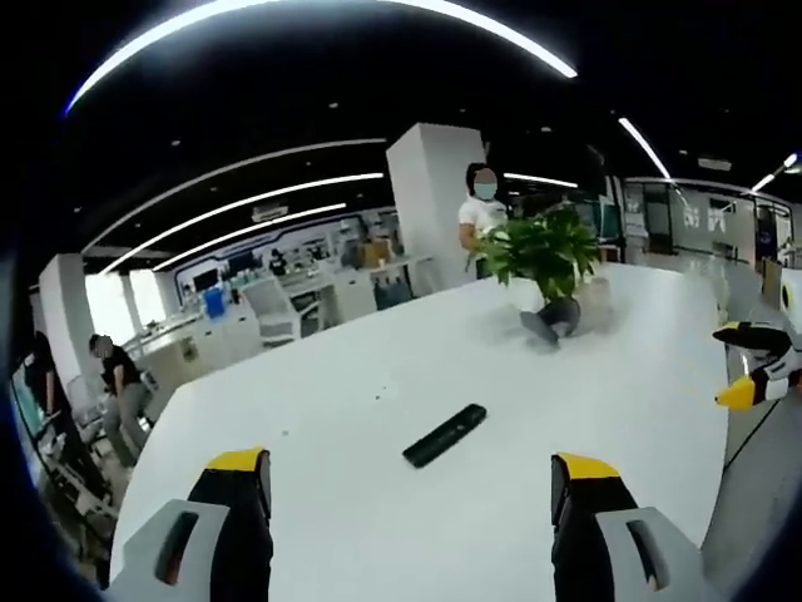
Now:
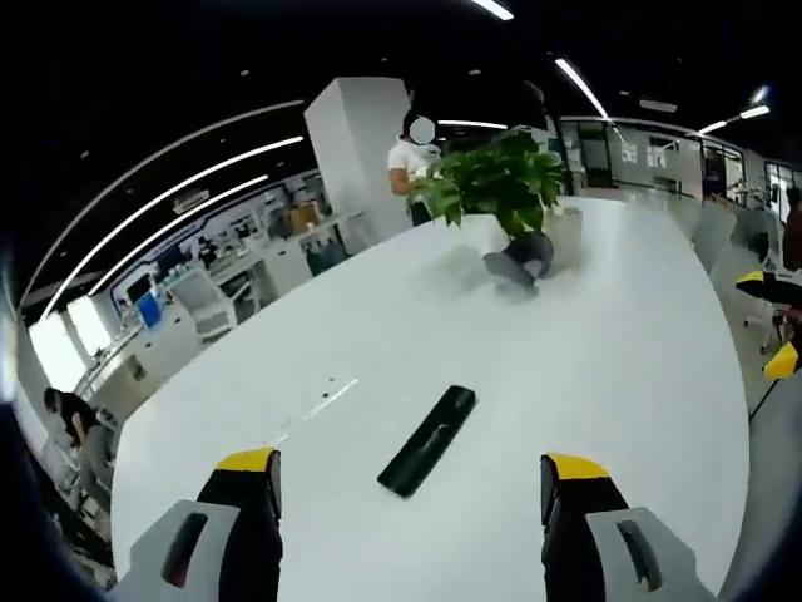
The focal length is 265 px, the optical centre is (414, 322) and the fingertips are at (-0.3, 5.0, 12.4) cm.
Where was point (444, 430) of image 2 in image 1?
[460, 430]
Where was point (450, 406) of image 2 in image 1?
[467, 417]
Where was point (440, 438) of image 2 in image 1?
[454, 435]
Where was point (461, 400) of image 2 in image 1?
[476, 414]
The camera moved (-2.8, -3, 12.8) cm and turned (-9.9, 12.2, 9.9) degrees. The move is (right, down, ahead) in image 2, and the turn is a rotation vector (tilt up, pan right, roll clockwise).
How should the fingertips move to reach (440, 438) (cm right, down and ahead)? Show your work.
Same point in image 1: (454, 435)
Lens distortion: small
Without the rotation = (454, 435) rotated by (9.9, -12.2, -9.9) degrees = (411, 380)
Shift in y = 380 - 438 = -58 px
Pixels from centre = 380 - 322 = 58 px
Depth = (focal length * move down - pixels from centre * move ahead) / shift = (265 * (-3) - 58 * 12.8) / (-58) = (-795 - 742.4) / (-58) = -1537.4 / (-58) = 26.5 cm
Right of the camera: about 2.8 cm
Down from the camera: about 12.4 cm
Offset = (right, down, depth) - fingertips = (2.8, 12.4, 26.5) - (-0.3, 5.0, 12.4) = (3.1, 7.4, 14.1) cm
If I closed now, would that point be between the fingertips? no
